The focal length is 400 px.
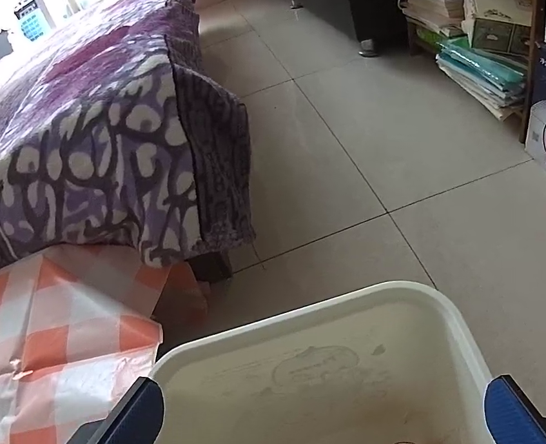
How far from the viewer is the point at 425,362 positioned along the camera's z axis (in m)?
0.284

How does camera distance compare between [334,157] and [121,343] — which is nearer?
[121,343]

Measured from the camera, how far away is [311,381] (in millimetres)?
313

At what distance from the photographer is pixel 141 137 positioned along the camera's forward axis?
0.413 metres

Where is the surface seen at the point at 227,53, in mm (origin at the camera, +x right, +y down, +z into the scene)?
(-182, -626, 1381)

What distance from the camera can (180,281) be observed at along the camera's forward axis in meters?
0.540

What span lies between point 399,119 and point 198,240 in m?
0.551

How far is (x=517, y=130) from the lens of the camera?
0.699 m

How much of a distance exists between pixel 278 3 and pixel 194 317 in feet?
5.393

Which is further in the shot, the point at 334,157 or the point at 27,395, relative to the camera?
the point at 334,157

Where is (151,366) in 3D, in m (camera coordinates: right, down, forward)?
(-0.094, 0.105, 0.276)

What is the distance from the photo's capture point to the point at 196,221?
1.528 feet

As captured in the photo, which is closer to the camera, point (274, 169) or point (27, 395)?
point (27, 395)

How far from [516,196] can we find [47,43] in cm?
137.4

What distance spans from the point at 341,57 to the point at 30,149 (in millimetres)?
928

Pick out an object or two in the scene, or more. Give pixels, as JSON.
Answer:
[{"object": "bin", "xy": [314, 302]}]

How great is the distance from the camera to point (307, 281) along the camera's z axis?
1.944ft

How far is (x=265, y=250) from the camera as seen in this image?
0.657 meters
